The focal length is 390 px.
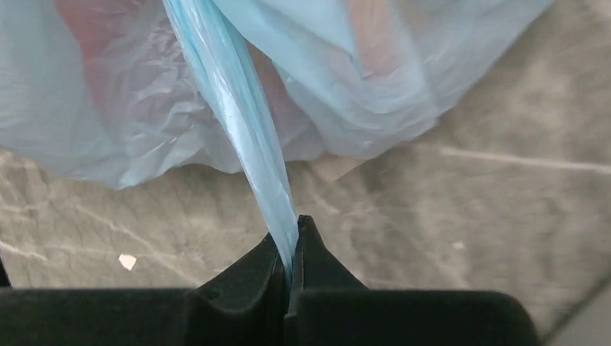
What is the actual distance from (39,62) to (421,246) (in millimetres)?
192

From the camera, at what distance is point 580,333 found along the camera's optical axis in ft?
0.68

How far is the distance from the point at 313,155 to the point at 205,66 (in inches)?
3.74

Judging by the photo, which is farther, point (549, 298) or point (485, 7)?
point (549, 298)

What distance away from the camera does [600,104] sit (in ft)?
0.63

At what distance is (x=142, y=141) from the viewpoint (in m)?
0.17

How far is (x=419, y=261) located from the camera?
0.685 ft

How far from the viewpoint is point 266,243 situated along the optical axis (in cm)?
11.2

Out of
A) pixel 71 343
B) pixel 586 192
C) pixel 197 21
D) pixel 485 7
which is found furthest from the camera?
pixel 586 192

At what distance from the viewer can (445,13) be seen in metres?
0.16

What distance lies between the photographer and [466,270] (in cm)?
20.8

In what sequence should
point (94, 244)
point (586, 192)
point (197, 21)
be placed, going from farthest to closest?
point (94, 244)
point (586, 192)
point (197, 21)

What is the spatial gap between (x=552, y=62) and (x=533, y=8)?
34mm

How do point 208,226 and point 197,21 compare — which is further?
point 208,226

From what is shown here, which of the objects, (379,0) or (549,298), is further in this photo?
(549,298)

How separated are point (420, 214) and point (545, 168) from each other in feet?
0.23

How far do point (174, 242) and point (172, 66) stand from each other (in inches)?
3.88

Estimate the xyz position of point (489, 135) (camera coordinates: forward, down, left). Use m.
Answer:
(0.199, -0.019, -0.095)

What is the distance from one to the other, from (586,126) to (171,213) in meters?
0.22

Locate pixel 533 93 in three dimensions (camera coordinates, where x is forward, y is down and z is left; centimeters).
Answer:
(19.5, -4.0, -11.5)

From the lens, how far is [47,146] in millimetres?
160

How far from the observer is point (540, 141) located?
19.7 centimetres

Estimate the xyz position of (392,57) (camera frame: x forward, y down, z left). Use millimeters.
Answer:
(153, -45, -34)
